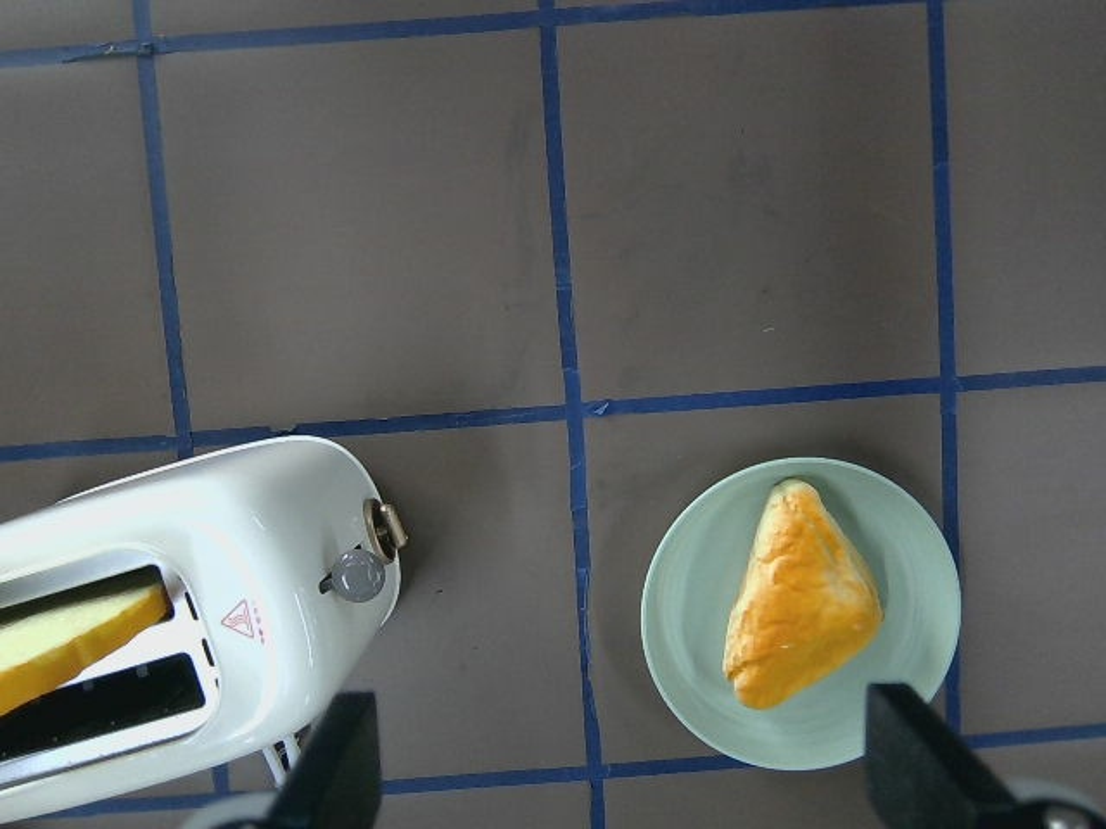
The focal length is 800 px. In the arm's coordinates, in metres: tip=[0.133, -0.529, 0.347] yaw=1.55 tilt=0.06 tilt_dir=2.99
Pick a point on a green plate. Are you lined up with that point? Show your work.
Green plate: at (697, 570)
Going straight down, the gripper lands at: (573, 487)
Offset right in the image ≈ 0.078 m
Offset up in the image ≈ -0.054 m
Image right, in the arm's axes = (cos(yaw), sin(yaw)) = (cos(1.55), sin(1.55)) = (0.021, 1.000)
Image up, in the arm's axes = (-sin(yaw), cos(yaw)) = (-1.000, 0.021)
Move = offset right · image right + offset up · image up = 0.078 · (0.021, 1.000) + (-0.054) · (-1.000, 0.021) = (0.056, 0.077) m
Goal = tip + move = (0.133, -0.529) + (0.056, 0.077) = (0.189, -0.452) m
Length of the move = √(0.056² + 0.077²) = 0.095 m
Lined up (within 0.02 m)? 0.095 ≥ 0.02, so no
